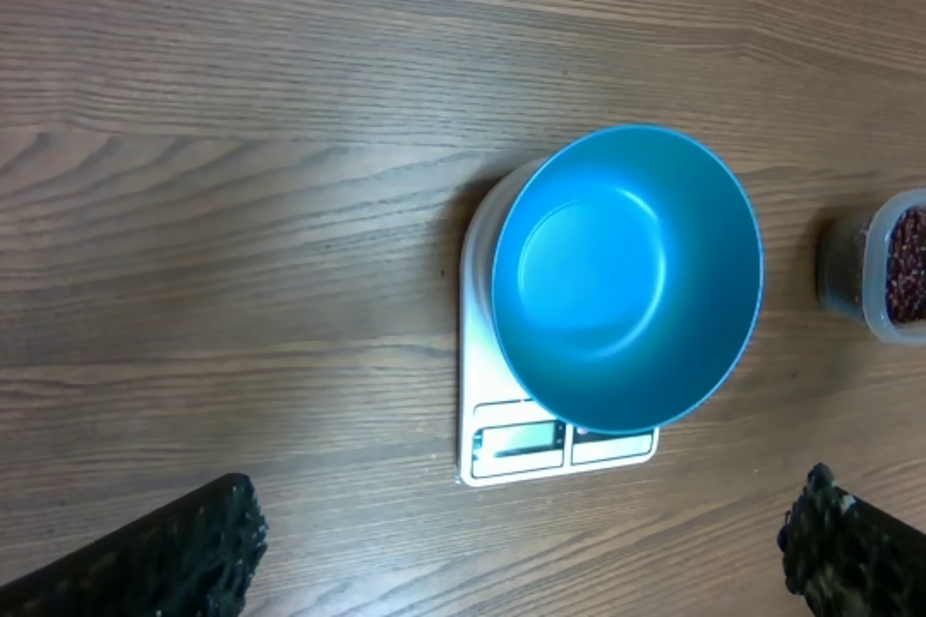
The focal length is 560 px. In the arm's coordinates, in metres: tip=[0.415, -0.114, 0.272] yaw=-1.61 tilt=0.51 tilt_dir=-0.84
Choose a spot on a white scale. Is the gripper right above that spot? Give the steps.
White scale: at (520, 446)
Spot straight below the gripper: (369, 316)
Error right in the picture ~ 0.097 m
Error up in the picture ~ -0.091 m
Picture right, in the arm's axes = (cos(yaw), sin(yaw)) = (cos(-1.61), sin(-1.61)) = (-0.039, -0.999)
Picture up, in the arm's axes = (-sin(yaw), cos(yaw)) = (0.999, -0.039)
Move = error right * picture right + error up * picture up = 0.097 * (-0.039, -0.999) + (-0.091) * (0.999, -0.039) = (-0.095, -0.093) m
New position = tip + move = (0.415, -0.114) + (-0.095, -0.093) = (0.320, -0.207) m
Length of the move = sqrt((-0.095)**2 + (-0.093)**2) = 0.133 m
Lined up (within 0.02 m)? 0.133 >= 0.02, so no
